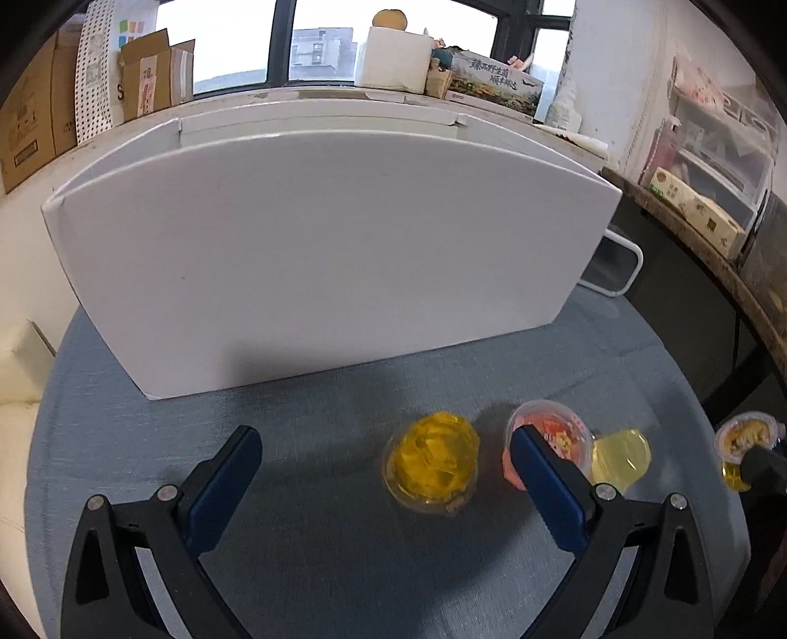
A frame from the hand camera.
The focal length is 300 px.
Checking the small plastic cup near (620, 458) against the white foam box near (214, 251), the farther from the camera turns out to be the small plastic cup.
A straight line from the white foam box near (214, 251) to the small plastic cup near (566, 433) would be sixteen centimetres long.
